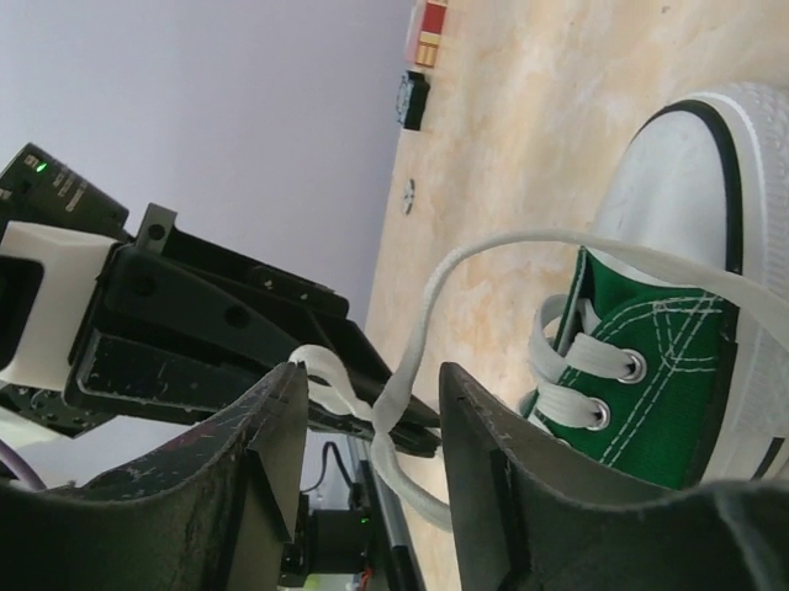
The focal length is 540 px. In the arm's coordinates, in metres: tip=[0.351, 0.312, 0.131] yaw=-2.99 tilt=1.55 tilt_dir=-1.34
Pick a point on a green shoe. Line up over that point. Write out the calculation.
Green shoe: at (676, 394)
Spot straight below the gripper: (553, 396)
Gap right in the picture ≈ 0.026 m
Gap up in the picture ≈ -0.009 m
Picture right, in the arm's axes = (cos(yaw), sin(yaw)) = (cos(-2.99), sin(-2.99)) = (-0.989, -0.151)
Picture up, in the arm's axes = (-sin(yaw), cos(yaw)) = (0.151, -0.989)
Move = gap right * picture right + gap up * picture up = 0.026 * (-0.989, -0.151) + (-0.009) * (0.151, -0.989) = (-0.027, 0.005) m
Goal = tip + move = (0.351, 0.312) + (-0.027, 0.005) = (0.324, 0.317) m
Distance to move = sqrt((-0.027)^2 + 0.005^2) = 0.027 m
Lined up before moving (within 0.02 m)? 0.027 >= 0.02, so no
